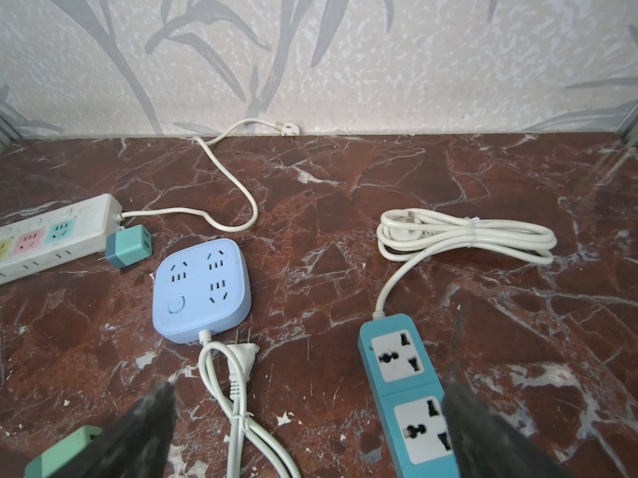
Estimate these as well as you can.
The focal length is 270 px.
> Which is nearer the right edge of the frame, the teal plug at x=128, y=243 or the teal power strip?
The teal power strip
> In an image editor, if I drag the teal power strip horizontally until it overlaps the gripper, which direction, left or right, do I drag?
Left
> If the teal power strip and the teal plug were lined up directly in front of the lens without changing how far each is from it, which would be at least partly hidden, the teal plug or the teal power strip?
The teal plug
> With focus locked on the teal plug, does the teal power strip sit behind the focus or in front of the focus?
In front of the focus
> Sliding a ruler held flat across the picture from its bottom edge upward, which of the teal power strip or the blue rounded socket block at x=203, y=297 does the ruler reach first?
The teal power strip
> If the screen darkens row by row starting at the bottom, which of the teal plug or the teal power strip goes dark first?
The teal power strip
